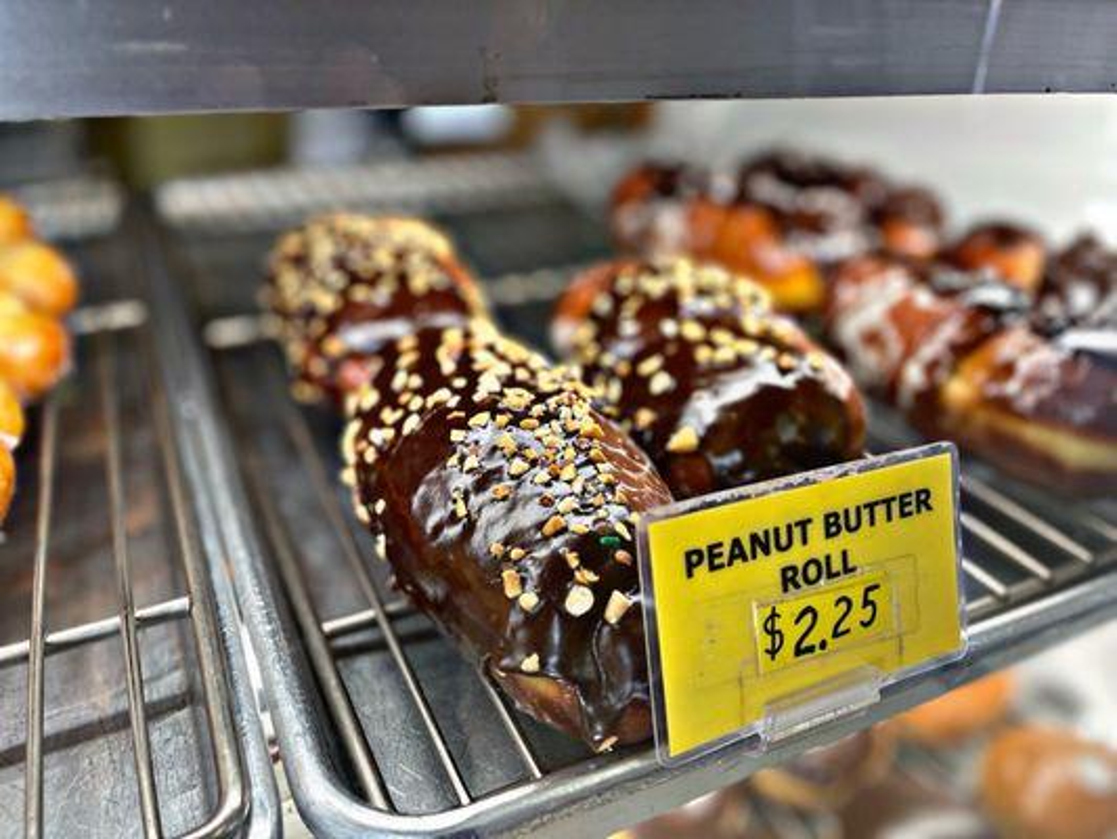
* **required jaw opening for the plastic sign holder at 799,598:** 9.2 cm
